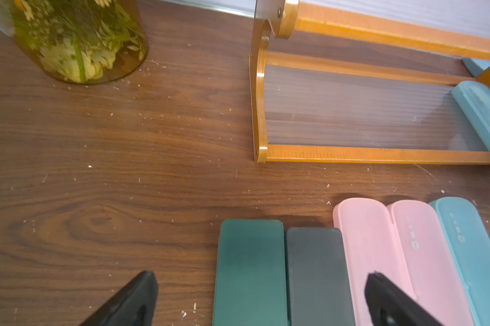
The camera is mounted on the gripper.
For the arm to point straight at the teal case at pixel (250, 301), its up/down shift in the gripper's own frame is 4.4 inches down.
The remaining forward travel before the fingers are even with the teal case at pixel (250, 301) is 2.1 inches.
To line the gripper up with the teal case at pixel (250, 301), it needs to move 0.7 inches to the left.
